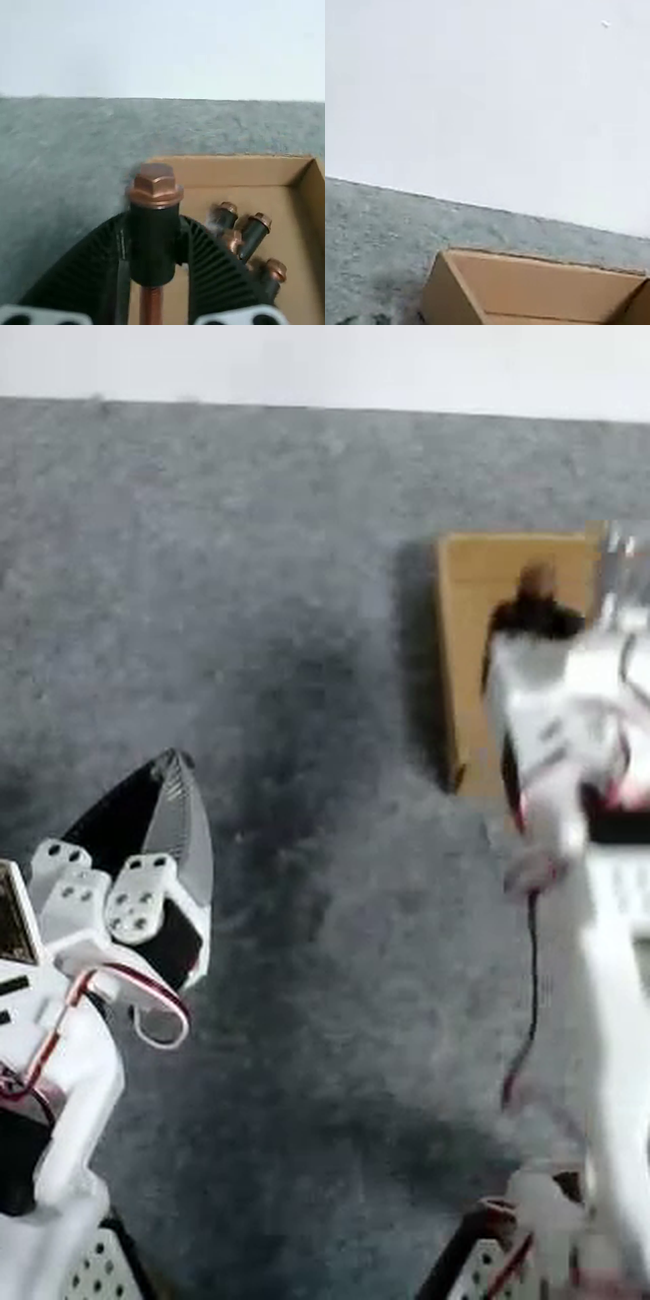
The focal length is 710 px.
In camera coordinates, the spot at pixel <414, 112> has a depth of 498mm.
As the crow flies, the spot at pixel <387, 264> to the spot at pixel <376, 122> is 114mm.
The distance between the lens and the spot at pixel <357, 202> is 478mm.
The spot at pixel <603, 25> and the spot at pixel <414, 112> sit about 142mm from each other.
